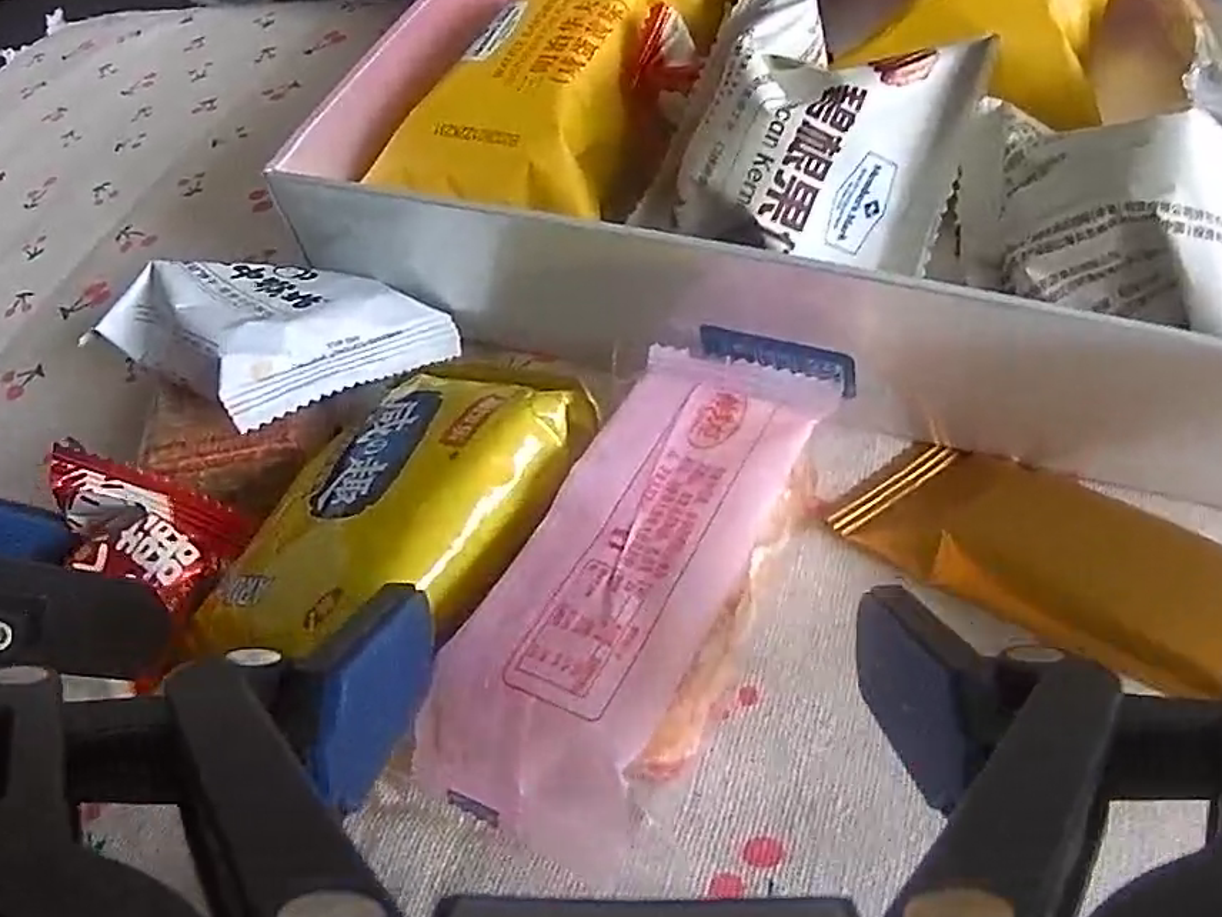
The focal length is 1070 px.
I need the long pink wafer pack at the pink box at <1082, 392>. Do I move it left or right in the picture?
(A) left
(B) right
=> B
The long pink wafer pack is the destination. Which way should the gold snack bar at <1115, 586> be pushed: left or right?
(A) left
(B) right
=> A
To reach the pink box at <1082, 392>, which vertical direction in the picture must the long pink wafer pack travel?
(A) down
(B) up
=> B
